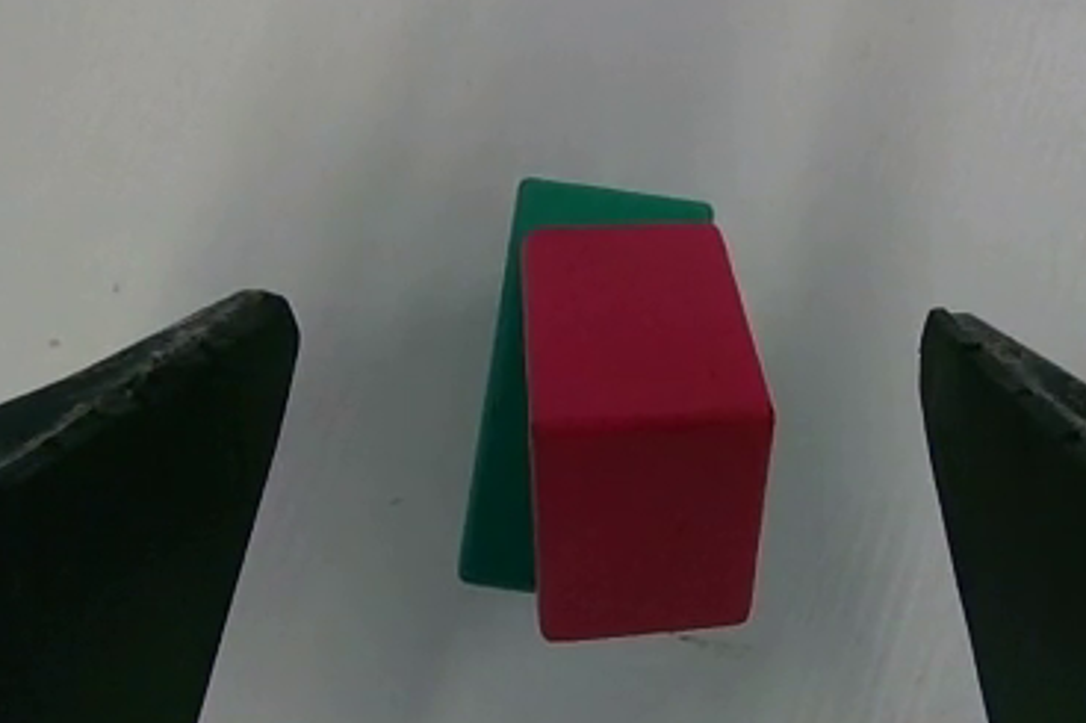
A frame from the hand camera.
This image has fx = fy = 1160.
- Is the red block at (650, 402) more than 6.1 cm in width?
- no
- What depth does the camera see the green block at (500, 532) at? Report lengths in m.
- approximately 0.178 m
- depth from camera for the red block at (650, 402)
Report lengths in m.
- approximately 0.143 m
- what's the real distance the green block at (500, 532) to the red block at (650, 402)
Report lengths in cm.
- approximately 4.9 cm
